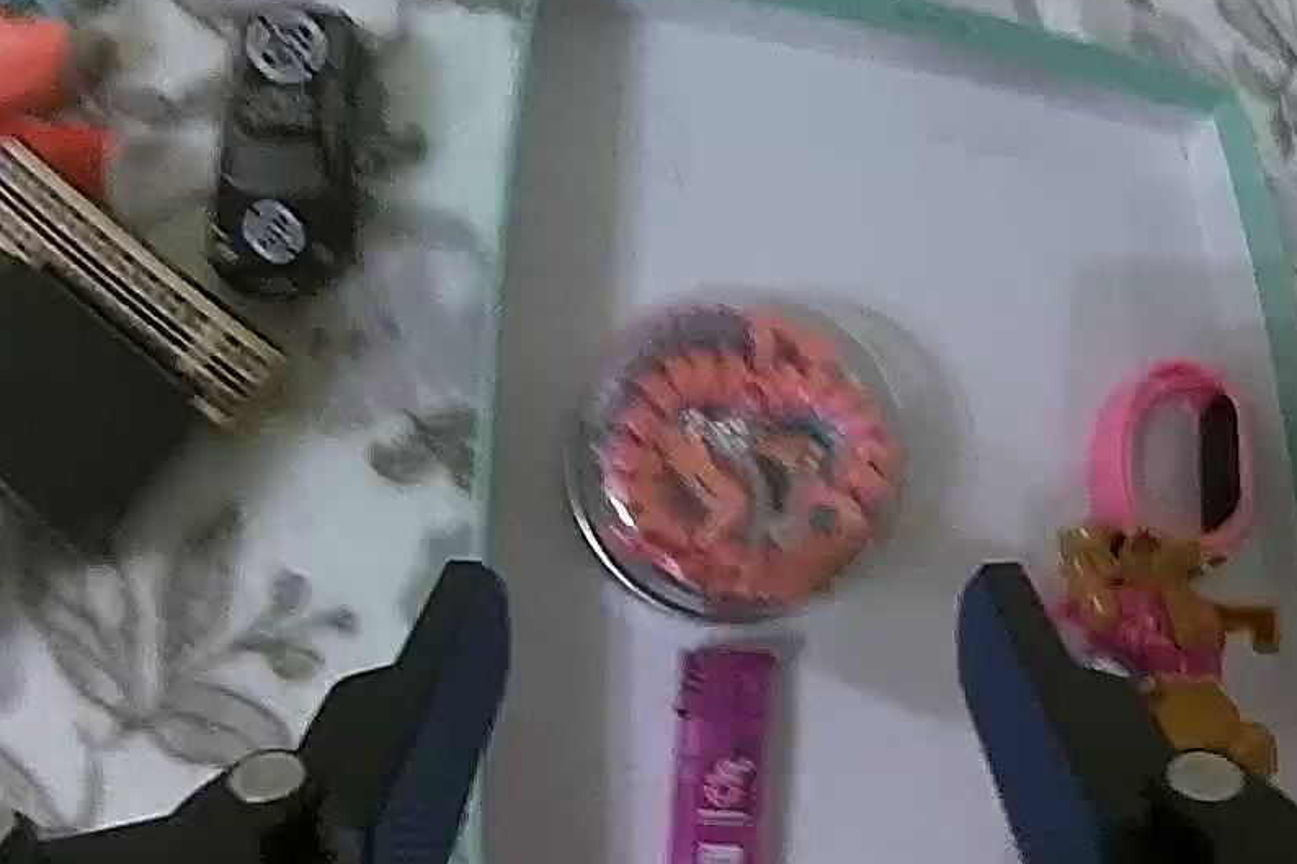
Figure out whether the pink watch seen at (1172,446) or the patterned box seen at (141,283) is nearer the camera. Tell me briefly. The patterned box is closer.
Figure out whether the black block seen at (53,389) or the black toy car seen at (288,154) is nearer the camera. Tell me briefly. The black block is closer.
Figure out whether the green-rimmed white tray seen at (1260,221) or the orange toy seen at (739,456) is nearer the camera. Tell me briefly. The orange toy is closer.
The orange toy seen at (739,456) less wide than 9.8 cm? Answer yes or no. Yes
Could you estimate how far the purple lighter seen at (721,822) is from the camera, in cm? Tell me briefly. I'd estimate 19 cm.
